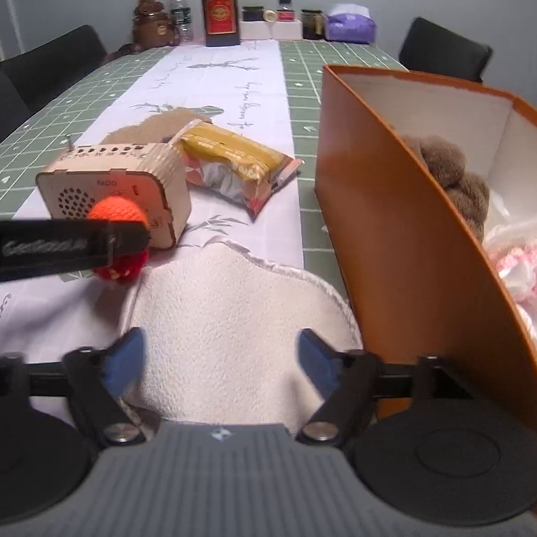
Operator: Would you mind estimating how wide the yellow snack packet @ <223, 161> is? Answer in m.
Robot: roughly 0.055 m
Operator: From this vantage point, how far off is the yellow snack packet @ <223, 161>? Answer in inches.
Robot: The yellow snack packet @ <223, 161> sits about 11.1 in away.
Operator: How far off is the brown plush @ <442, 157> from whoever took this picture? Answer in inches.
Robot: Estimated at 5.4 in.
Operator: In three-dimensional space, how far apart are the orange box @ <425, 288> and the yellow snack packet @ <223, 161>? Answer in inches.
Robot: Approximately 8.0 in.
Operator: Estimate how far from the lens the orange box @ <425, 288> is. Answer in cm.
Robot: Estimated at 11.7 cm.
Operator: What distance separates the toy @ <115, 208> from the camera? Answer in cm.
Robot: I'd say 20.0 cm.
